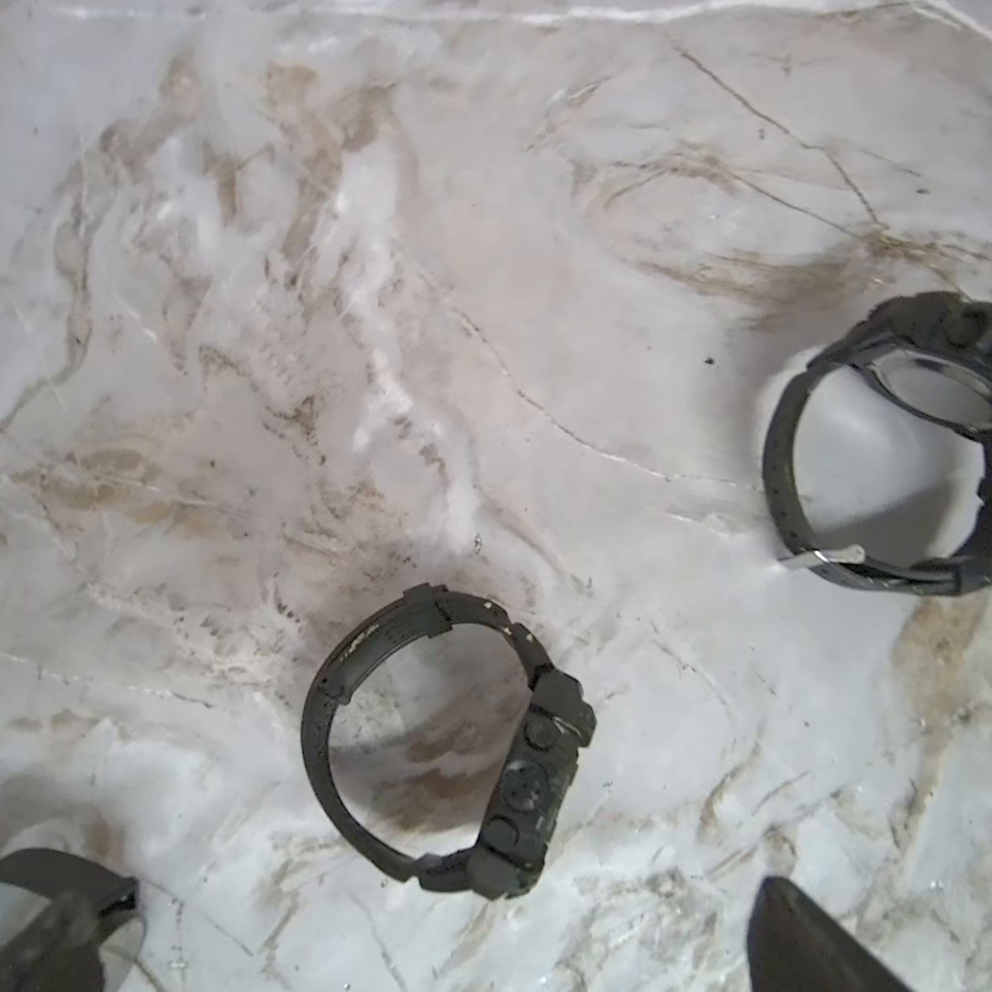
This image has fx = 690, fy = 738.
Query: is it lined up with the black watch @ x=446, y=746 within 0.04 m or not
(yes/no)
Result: no
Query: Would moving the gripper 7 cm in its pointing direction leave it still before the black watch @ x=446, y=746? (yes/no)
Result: yes
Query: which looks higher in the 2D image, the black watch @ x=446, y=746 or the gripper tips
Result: the black watch @ x=446, y=746
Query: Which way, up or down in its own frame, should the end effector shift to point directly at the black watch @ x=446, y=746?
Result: down
